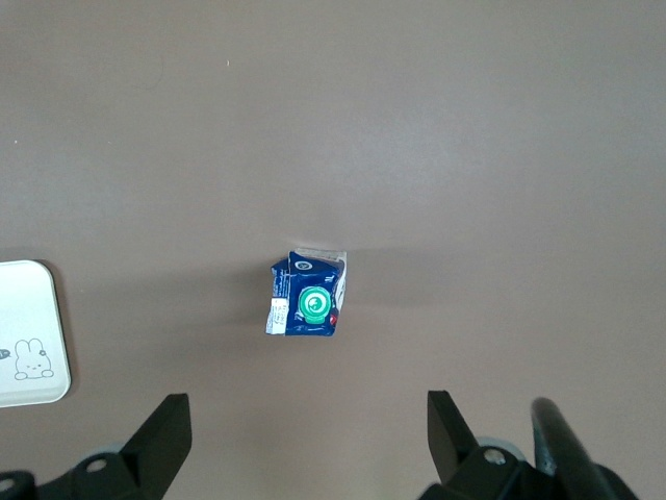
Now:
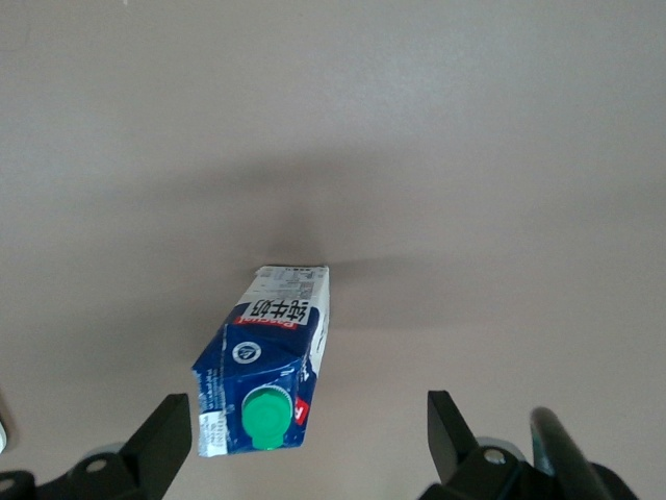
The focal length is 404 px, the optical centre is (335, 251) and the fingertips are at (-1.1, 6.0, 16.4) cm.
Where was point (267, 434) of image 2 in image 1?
[315, 314]
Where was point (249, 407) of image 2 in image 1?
[304, 296]
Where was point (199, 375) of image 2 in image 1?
[275, 271]
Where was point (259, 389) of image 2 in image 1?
[311, 287]
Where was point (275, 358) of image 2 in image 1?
[321, 270]
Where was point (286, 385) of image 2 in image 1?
[327, 287]
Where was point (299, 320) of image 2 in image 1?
[333, 260]
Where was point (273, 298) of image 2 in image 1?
[312, 254]
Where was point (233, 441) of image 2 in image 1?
[291, 321]
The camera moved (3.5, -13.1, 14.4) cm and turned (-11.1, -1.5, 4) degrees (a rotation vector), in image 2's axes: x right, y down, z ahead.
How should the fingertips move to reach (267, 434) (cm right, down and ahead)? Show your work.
Match in image 1: (315, 314)
Lens distortion: small
Without the rotation = (315, 314) rotated by (11.1, 1.5, -4) degrees = (327, 236)
Shift in y = 236 - 434 = -198 px
Pixels from centre = 236 - 251 = -15 px
Depth = (focal length * move down - pixels from centre * move ahead) / shift = (404 * (-13.1) - (-15) * 14.4) / (-198) = (-5292.4 - (-216)) / (-198) = -5076.4 / (-198) = 25.6 cm
Right of the camera = (x - centre x) * depth / focal length = (267 - 335) * 25.6 / 404 = -4.3 cm
Down from the camera = (y - centre y) * depth / focal length = (434 - 251) * 25.6 / 404 = 11.6 cm
Offset = (right, down, depth) - fingertips = (-4.3, 11.6, 25.6) - (-1.1, 6.0, 16.4) = (-3.2, 5.6, 9.2) cm
Between the fingers? no
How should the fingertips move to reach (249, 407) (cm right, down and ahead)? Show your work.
Match in image 1: (304, 296)
Lens distortion: small
Without the rotation = (304, 296) rotated by (11.1, 1.5, -4) degrees = (315, 219)
Shift in y = 219 - 407 = -188 px
Pixels from centre = 219 - 251 = -32 px
Depth = (focal length * move down - pixels from centre * move ahead) / shift = (404 * (-13.1) - (-32) * 14.4) / (-188) = (-5292.4 - (-460.8)) / (-188) = -4831.6 / (-188) = 25.7 cm
Right of the camera = (x - centre x) * depth / focal length = (249 - 335) * 25.7 / 404 = -5.5 cm
Down from the camera = (y - centre y) * depth / focal length = (407 - 251) * 25.7 / 404 = 9.9 cm
Offset = (right, down, depth) - fingertips = (-5.5, 9.9, 25.7) - (-1.1, 6.0, 16.4) = (-4.4, 3.9, 9.3) cm
Between the fingers? no
